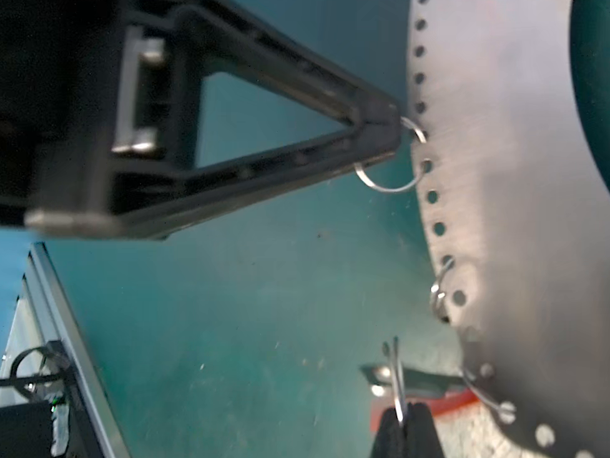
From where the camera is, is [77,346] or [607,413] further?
[77,346]

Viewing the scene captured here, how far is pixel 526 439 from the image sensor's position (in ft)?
0.349

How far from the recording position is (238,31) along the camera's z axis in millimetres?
120

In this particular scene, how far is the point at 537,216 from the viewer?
0.112 metres

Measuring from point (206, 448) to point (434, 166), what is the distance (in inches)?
7.96

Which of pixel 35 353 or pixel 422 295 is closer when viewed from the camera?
pixel 422 295

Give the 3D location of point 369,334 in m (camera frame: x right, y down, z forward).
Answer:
(0.027, 0.039, 0.172)

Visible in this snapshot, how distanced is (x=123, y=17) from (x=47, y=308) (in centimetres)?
52.9

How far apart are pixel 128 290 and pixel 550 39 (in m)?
0.354

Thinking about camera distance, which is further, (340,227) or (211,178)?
(340,227)

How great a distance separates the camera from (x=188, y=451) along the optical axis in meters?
0.277

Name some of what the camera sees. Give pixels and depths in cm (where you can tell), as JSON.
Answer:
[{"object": "red-orange-headed silver key", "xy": [444, 403], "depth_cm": 14.1}, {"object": "rim ring", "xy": [385, 182]}, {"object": "flat grey oval plate", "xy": [512, 134], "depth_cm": 12.1}, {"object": "silver wire ring", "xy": [396, 368]}]

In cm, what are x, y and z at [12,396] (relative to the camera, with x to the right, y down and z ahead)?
(-25.4, 13.8, 47.1)

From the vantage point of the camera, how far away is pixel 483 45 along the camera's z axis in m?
0.130

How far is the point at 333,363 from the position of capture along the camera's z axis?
0.187m

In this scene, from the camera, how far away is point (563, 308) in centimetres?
10.4

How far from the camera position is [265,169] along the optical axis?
0.121m

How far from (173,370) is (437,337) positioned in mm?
206
